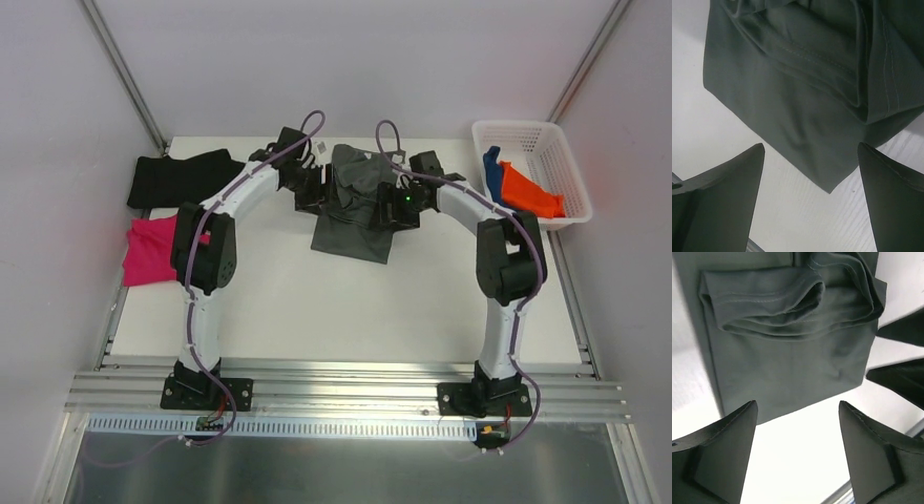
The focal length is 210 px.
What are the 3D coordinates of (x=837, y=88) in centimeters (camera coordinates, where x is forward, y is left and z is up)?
(17.2, -3.4, 3.2)

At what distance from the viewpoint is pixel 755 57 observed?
214 millimetres

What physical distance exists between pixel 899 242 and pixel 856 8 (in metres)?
0.136

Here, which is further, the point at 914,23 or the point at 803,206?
the point at 803,206

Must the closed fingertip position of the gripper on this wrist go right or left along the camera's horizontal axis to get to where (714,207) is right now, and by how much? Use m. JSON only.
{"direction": "left", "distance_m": 0.041}

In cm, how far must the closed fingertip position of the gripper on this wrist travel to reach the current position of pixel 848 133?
5.2

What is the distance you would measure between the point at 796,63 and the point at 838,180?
0.422 ft

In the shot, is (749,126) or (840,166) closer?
(840,166)

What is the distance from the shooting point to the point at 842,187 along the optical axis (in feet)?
0.727

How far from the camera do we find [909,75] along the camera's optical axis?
129mm

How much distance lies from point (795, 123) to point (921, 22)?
0.139 m

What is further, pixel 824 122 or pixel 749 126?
pixel 749 126

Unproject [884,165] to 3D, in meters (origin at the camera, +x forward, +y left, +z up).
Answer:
(0.098, -0.043, -0.019)

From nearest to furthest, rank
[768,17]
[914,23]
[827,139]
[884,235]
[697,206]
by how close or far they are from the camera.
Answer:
1. [697,206]
2. [884,235]
3. [914,23]
4. [768,17]
5. [827,139]

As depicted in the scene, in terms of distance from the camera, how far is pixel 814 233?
0.938ft

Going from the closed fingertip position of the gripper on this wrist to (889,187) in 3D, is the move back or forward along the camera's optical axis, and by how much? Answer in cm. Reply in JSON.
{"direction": "back", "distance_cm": 6.1}

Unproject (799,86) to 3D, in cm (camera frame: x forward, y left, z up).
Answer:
(19.5, -0.2, 3.8)

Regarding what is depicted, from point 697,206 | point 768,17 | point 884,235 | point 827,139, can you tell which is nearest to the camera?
point 697,206

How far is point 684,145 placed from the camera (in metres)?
0.396

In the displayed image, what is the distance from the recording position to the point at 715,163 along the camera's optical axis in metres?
0.356

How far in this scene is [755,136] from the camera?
0.895 feet

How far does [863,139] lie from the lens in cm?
17.8

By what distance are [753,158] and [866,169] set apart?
0.071 meters

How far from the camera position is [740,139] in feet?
0.963

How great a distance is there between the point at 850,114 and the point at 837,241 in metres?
0.188

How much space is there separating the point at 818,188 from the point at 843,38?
16.8 centimetres

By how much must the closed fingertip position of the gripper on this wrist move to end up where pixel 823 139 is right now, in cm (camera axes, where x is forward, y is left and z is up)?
(5.5, -1.6, 0.2)
